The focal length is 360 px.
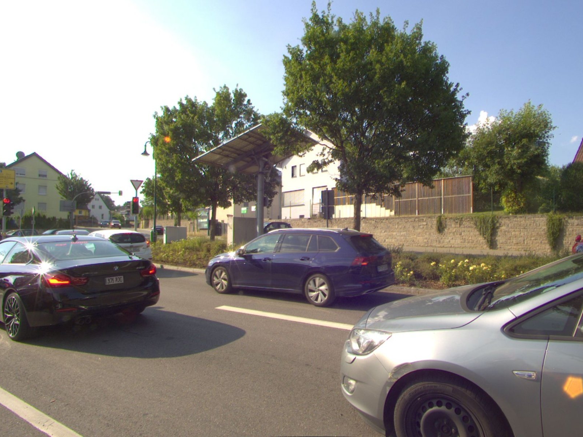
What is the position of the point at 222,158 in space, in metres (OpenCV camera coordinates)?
(-2.88, -2.40, 15.19)

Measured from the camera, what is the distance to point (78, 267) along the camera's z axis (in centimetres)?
494

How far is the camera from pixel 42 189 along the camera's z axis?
62.4m

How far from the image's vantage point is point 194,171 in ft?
56.0

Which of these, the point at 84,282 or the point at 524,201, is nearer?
the point at 84,282

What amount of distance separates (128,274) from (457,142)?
7979 mm

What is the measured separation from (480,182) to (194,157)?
19205 millimetres

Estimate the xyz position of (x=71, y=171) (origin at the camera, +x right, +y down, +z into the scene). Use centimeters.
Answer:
(-3337, -682, 5673)

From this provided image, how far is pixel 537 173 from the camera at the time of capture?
65.8 ft

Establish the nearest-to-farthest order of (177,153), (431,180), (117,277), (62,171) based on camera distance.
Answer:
(117,277) → (431,180) → (177,153) → (62,171)

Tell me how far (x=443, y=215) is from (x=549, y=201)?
5.92 m

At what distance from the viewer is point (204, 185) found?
17.6m

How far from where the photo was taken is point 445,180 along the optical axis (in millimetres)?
25056

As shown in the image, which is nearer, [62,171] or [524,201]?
[524,201]

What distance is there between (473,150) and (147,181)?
24.9 meters

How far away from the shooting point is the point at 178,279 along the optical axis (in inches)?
423

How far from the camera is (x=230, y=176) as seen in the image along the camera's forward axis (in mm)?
17983

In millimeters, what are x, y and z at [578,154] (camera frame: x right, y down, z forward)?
(28570, -6128, 34089)

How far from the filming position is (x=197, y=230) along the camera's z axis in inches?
2115

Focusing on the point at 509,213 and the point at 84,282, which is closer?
the point at 84,282

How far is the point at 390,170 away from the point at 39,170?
226 ft

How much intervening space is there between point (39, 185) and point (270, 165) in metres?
60.6

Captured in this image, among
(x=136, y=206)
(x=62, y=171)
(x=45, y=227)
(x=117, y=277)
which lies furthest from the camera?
(x=62, y=171)
